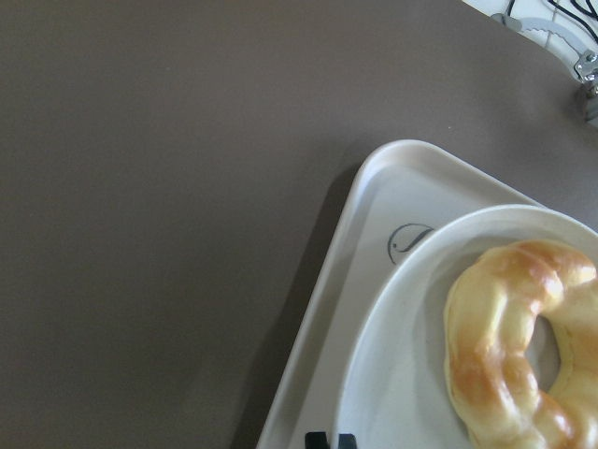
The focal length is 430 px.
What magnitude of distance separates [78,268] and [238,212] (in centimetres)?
6.9

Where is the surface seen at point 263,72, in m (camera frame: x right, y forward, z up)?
(-0.018, 0.219, 0.078)

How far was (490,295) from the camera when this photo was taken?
178mm

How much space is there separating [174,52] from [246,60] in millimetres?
35

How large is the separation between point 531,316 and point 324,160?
0.115 m

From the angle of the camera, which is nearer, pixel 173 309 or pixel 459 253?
pixel 173 309

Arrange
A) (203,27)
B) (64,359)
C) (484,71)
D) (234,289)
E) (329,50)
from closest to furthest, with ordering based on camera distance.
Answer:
1. (64,359)
2. (234,289)
3. (203,27)
4. (329,50)
5. (484,71)

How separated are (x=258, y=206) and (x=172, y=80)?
71 mm

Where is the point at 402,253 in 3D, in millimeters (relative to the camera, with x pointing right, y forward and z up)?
(52, 218, -14)

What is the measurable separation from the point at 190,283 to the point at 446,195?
0.143 meters

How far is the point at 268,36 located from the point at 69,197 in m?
0.126

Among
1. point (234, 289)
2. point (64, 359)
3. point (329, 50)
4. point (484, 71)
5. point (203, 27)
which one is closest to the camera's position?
point (64, 359)

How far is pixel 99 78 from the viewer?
0.628ft

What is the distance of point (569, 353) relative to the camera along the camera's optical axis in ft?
0.671

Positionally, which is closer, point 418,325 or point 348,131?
point 418,325

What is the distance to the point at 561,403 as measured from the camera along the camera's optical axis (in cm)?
19.2

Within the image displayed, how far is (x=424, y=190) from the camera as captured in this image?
0.233m

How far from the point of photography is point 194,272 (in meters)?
0.184

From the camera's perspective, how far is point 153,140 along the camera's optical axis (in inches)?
7.58

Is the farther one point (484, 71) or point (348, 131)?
point (484, 71)

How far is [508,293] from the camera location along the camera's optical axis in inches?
7.02

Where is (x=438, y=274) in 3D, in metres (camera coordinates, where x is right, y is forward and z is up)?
(0.063, 0.196, -0.021)

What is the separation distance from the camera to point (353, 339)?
0.200 metres
